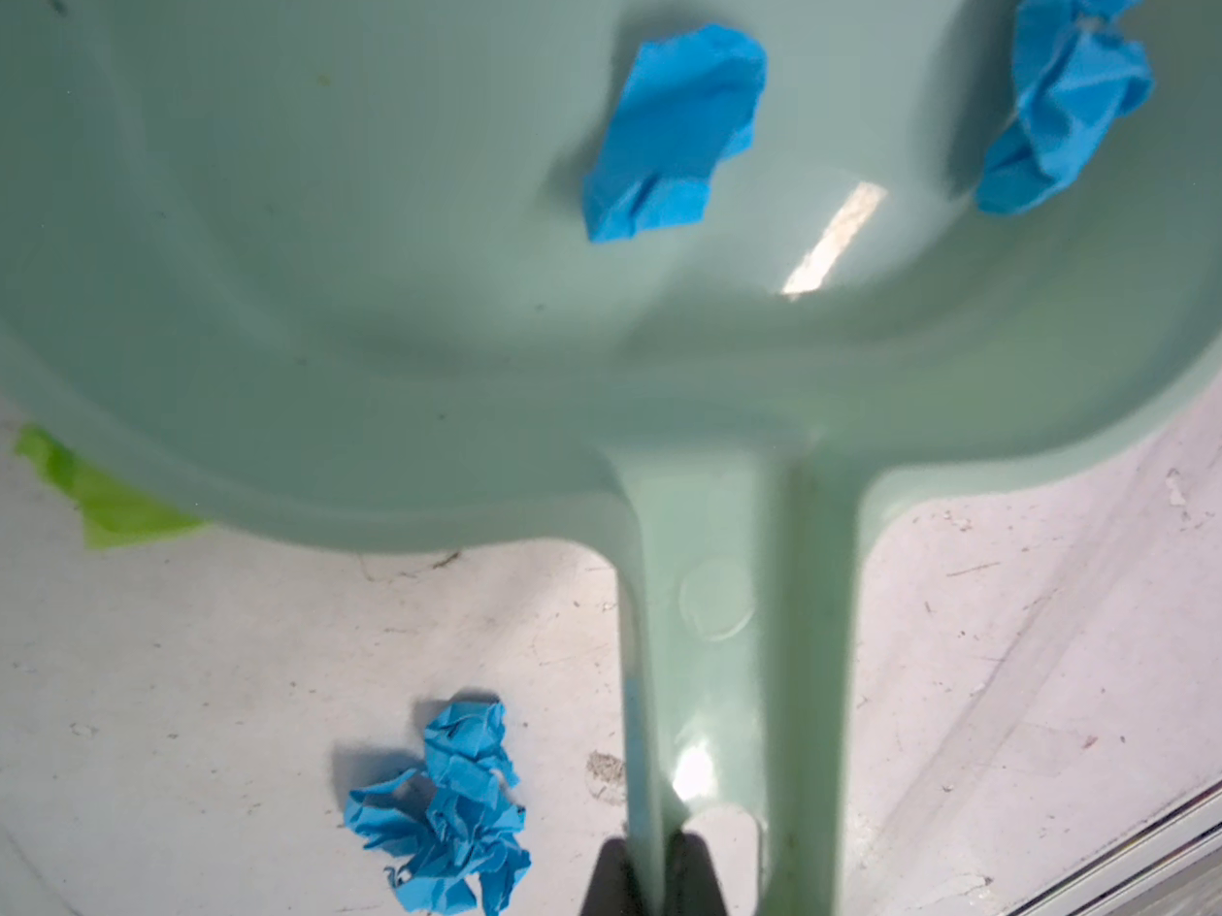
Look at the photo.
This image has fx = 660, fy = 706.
From the blue scrap @ (696,80) to the pale green dustpan @ (204,164) it is six centimetres.
The range from the camera to the blue scrap @ (696,80) is nine centimetres.
